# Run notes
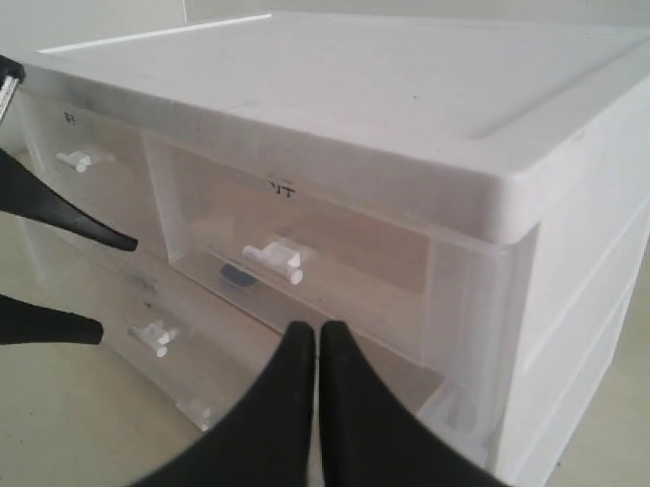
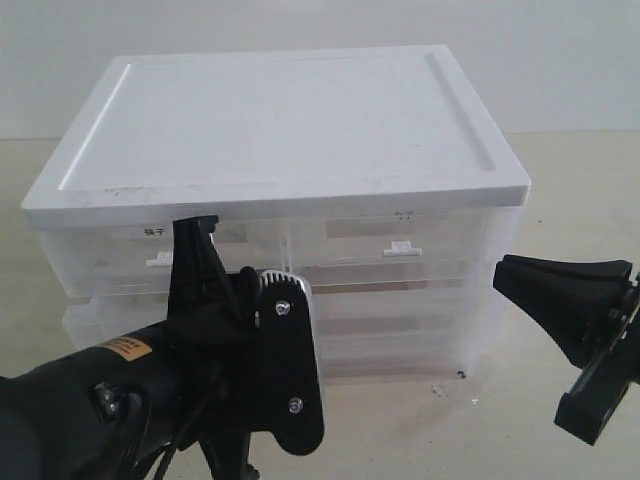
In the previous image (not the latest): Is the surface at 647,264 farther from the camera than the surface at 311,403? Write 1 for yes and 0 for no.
1
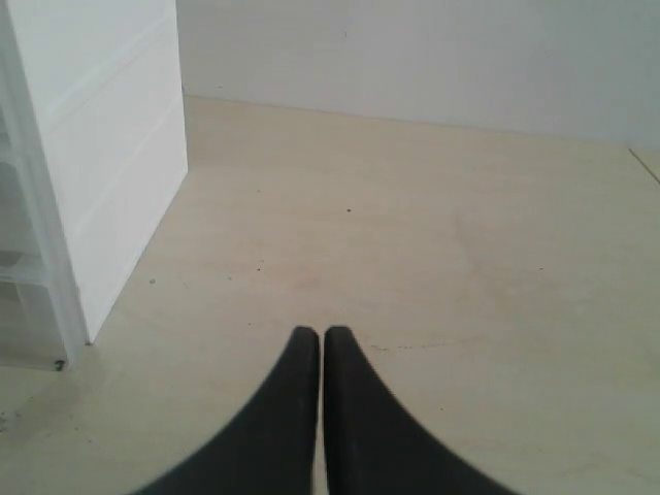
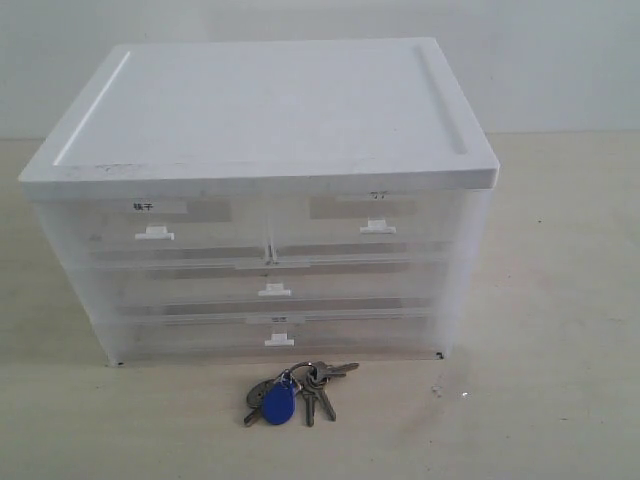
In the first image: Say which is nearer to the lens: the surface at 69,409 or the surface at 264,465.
The surface at 264,465.
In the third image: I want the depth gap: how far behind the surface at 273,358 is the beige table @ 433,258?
113 mm.
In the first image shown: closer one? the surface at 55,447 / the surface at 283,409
The surface at 283,409.
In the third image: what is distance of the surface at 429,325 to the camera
363 mm.
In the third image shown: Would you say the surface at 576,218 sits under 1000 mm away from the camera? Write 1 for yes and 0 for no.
1
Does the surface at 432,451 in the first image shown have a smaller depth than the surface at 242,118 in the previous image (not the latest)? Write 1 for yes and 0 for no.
1
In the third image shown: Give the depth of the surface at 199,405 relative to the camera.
285 mm.
